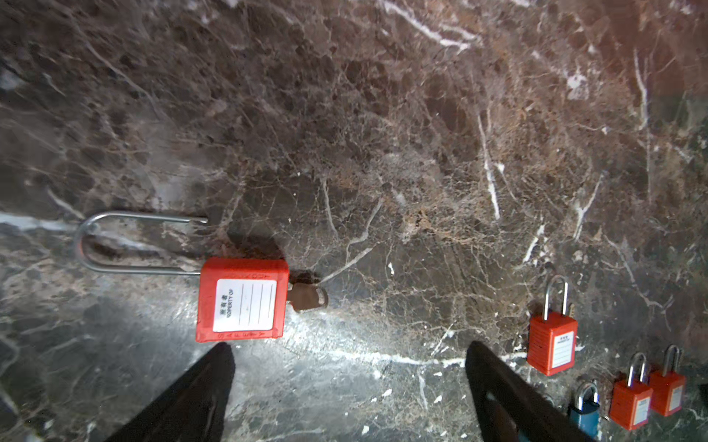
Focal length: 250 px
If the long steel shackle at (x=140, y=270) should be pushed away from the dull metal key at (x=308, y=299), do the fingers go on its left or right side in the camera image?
Right
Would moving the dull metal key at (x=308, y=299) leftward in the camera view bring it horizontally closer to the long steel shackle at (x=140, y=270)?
Yes
